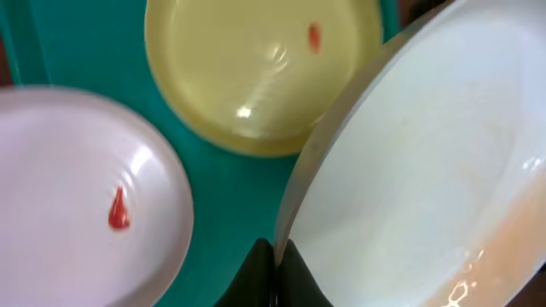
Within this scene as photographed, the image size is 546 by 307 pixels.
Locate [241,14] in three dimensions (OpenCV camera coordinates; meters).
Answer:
(-0.027, -0.116, 0.228)

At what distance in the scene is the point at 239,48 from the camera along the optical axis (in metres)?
0.230

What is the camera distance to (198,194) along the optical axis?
23.6cm

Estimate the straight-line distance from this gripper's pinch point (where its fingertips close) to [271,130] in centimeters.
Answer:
15.2

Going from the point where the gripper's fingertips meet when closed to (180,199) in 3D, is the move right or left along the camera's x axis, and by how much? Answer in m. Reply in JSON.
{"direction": "left", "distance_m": 0.074}

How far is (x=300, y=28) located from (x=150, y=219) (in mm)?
202

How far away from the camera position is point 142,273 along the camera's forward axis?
22.4 cm

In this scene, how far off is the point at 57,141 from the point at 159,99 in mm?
78

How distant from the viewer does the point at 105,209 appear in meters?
0.217

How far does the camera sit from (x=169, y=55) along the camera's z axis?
21.6 centimetres

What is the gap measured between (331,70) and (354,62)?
0.021 m

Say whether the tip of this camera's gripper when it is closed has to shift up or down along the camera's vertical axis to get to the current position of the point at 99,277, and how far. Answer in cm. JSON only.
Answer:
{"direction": "down", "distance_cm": 6.5}

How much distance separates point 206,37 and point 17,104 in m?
0.139

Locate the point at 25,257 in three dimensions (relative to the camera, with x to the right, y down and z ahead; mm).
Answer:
(-188, 78, 208)

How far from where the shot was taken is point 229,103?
0.759 feet

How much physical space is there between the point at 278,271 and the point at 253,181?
167 mm

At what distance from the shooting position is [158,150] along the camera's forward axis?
0.694 ft

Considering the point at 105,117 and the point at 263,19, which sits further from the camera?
the point at 263,19

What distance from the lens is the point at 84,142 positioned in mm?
207

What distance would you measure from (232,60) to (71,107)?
12.3 centimetres

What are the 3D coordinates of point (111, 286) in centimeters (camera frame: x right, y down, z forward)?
(-13.1, 10.6, 22.1)

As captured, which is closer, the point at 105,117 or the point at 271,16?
the point at 105,117

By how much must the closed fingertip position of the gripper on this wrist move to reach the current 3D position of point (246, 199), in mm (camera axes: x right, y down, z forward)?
(-23, 6, 147)

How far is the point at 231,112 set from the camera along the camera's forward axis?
0.761ft
